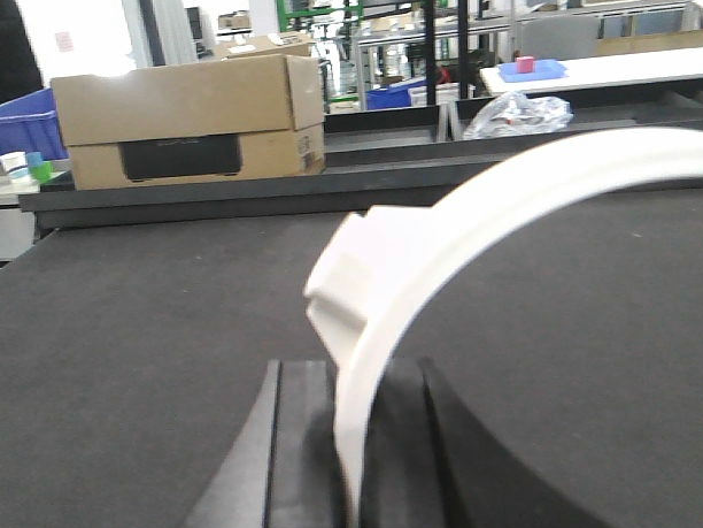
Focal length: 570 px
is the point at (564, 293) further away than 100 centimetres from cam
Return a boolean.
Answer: false
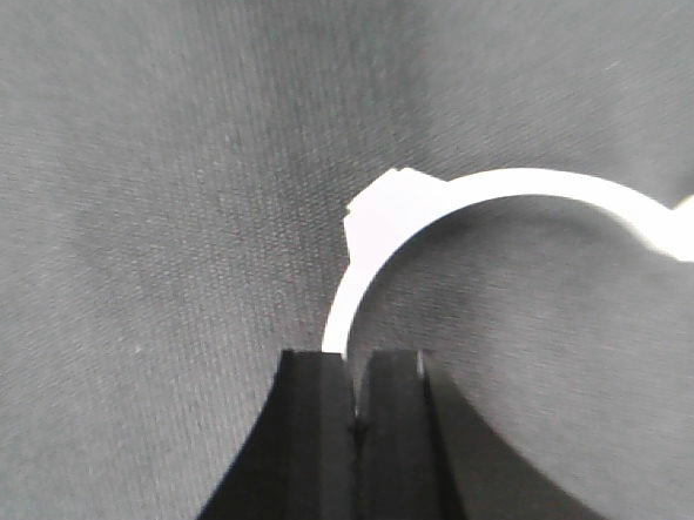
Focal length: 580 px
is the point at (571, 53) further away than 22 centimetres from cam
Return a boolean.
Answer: false
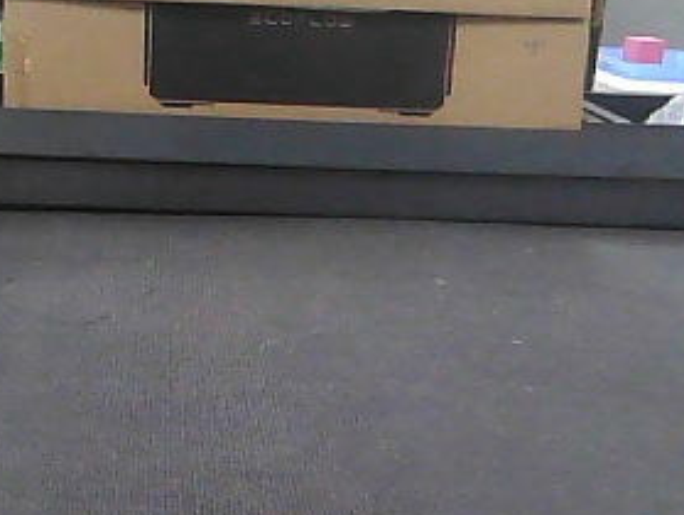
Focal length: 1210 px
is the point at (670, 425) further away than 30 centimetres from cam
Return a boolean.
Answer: true
